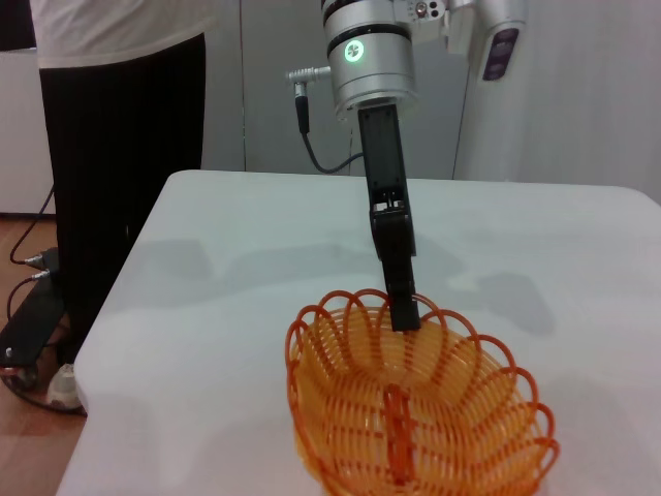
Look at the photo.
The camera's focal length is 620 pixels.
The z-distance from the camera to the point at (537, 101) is 1309mm.
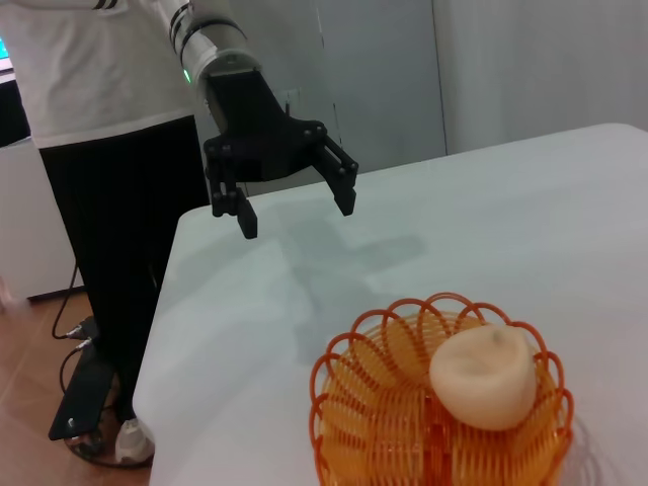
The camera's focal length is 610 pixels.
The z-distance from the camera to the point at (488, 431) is 342mm.
